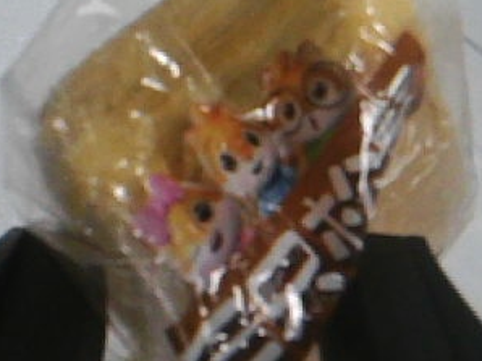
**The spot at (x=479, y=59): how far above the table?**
0.0 inches

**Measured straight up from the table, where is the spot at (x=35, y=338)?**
7.3 inches

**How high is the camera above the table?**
10.9 inches

